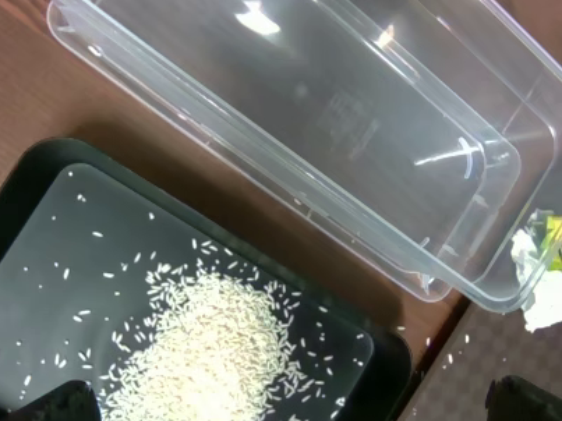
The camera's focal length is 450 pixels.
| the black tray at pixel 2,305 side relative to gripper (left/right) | Left |
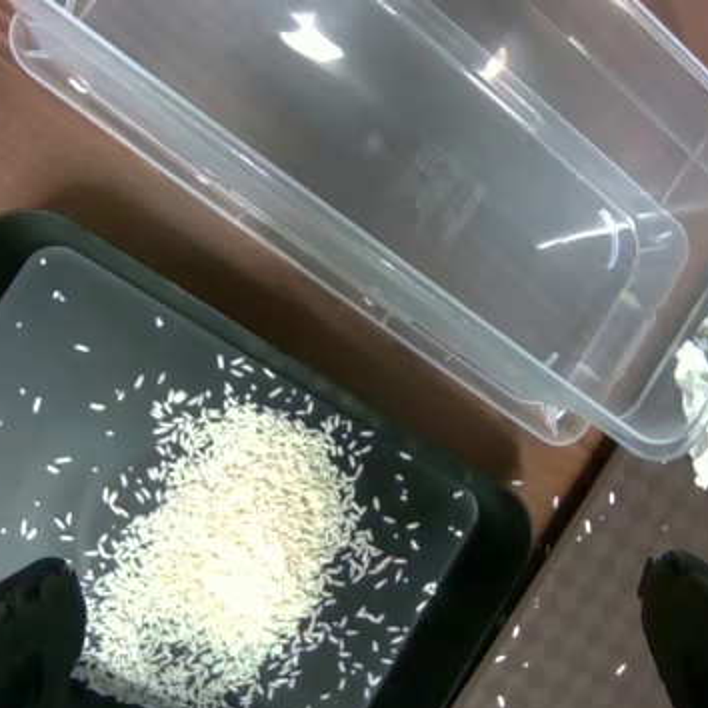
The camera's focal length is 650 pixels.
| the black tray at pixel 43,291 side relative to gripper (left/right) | Left |
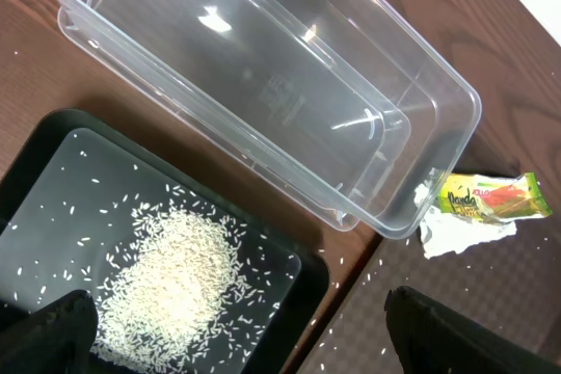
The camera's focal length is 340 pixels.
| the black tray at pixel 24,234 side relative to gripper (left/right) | Left |
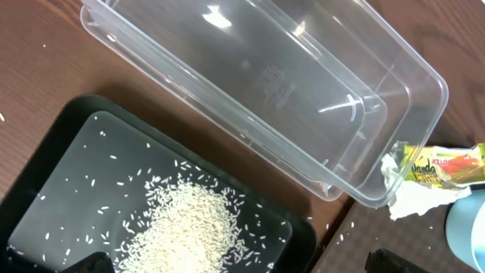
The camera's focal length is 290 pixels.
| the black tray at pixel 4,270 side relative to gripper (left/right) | Left |
